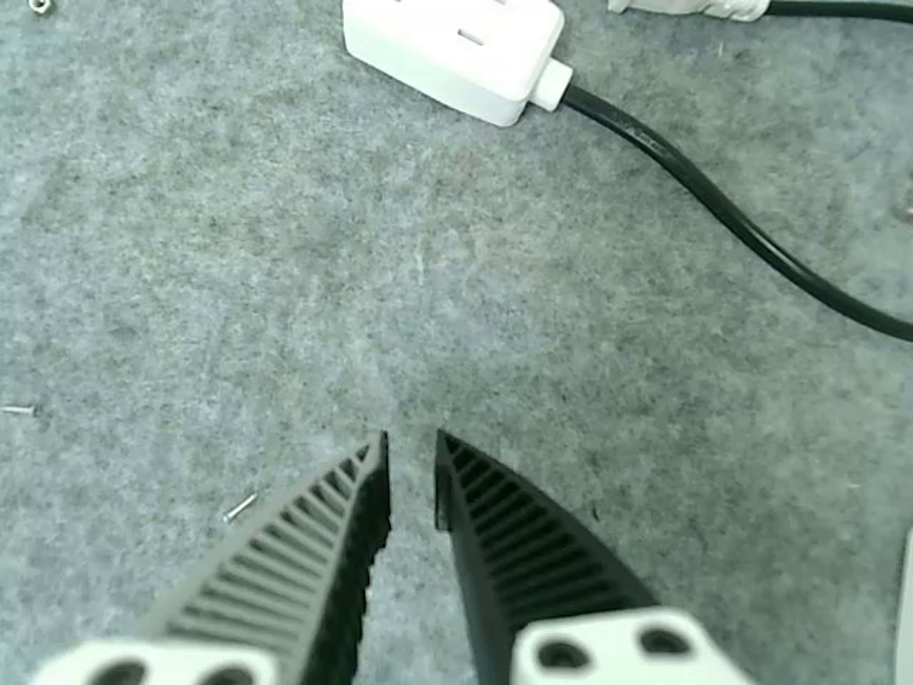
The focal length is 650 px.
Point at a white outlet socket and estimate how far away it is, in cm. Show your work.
Pixel: (454, 43)
Edge pixels: (365, 63), (548, 63)
Apparent size = 548 − 365 = 183 px
True size ≈ 4.1 cm
Depth = focal length × true size ÷ apparent size = 650 × 4.1 ÷ 183 = 14.6 cm
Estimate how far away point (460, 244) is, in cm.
14.7
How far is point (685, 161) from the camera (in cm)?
14.7
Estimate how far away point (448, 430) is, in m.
0.143
